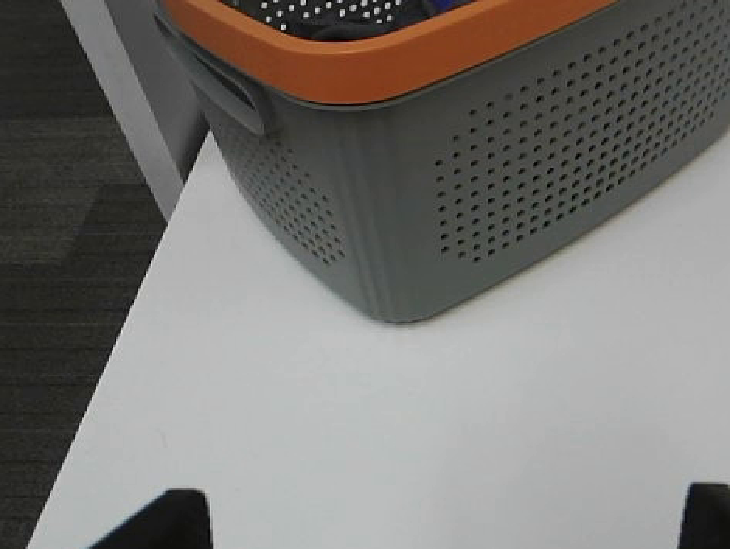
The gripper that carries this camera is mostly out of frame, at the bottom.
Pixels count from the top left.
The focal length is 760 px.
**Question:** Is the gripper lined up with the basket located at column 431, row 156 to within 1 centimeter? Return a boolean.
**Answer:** False

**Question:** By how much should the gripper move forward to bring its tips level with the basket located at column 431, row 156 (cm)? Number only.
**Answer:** 27.8

